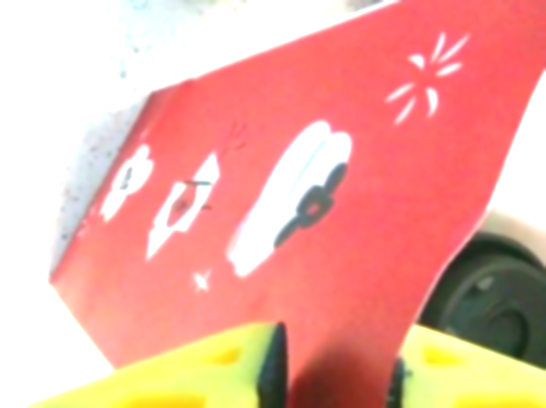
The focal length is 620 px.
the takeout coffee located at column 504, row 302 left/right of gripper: right
